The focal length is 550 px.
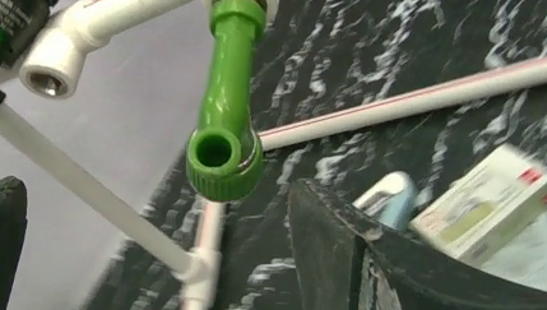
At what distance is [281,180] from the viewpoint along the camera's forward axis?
70.6 centimetres

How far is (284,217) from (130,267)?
241 mm

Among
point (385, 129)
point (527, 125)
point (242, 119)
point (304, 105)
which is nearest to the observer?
point (242, 119)

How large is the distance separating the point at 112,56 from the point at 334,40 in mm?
323

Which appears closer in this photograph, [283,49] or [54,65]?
[54,65]

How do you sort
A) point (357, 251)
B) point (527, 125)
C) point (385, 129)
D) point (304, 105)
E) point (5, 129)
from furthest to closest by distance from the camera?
point (304, 105), point (385, 129), point (527, 125), point (5, 129), point (357, 251)

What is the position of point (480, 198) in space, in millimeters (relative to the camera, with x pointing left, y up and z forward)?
(-178, -37, 521)

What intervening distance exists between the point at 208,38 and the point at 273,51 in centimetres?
12.3

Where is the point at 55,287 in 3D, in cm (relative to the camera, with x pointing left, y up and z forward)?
(32.3, -19.8, 79.1)

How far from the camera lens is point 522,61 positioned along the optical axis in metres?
0.631

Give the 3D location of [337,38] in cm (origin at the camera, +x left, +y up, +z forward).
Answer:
(-8.8, 16.5, 80.2)

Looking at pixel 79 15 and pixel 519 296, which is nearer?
pixel 519 296

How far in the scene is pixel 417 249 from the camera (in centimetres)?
9.9

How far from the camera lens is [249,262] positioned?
2.168 feet

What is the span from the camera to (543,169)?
51.3cm

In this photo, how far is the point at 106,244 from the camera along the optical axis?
0.810 m

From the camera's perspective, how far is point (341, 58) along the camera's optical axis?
77.5 cm

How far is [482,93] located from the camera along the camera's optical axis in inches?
24.26

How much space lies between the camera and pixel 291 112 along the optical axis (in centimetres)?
76.6

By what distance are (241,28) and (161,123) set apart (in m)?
0.645

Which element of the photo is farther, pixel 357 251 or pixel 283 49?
pixel 283 49

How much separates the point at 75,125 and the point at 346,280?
0.729 meters

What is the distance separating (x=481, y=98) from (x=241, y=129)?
46.4 cm
